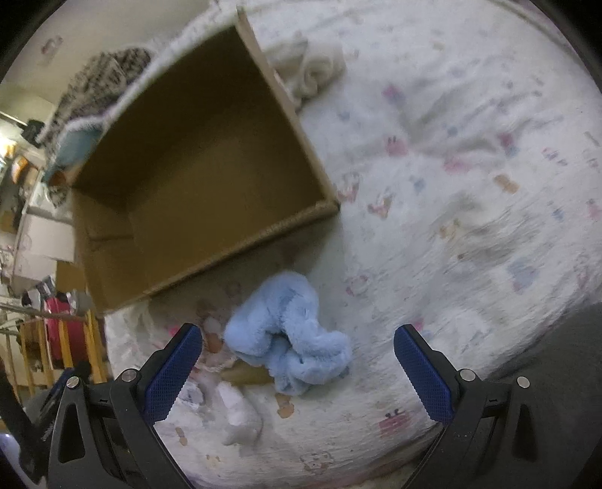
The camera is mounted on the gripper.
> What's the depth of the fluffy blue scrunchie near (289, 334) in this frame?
14.6 cm.
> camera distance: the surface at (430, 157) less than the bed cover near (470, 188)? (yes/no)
No.
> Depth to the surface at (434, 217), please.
15.3 cm.
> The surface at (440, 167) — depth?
16.8 cm.
